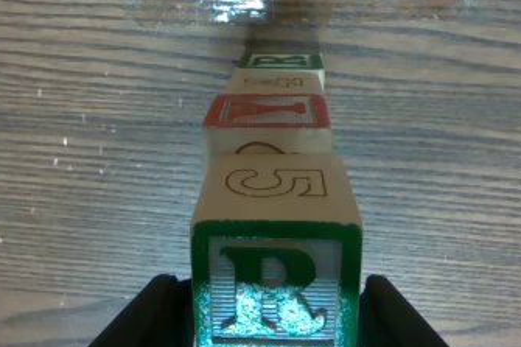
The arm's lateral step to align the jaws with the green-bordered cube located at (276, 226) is 0.004 m to the right.
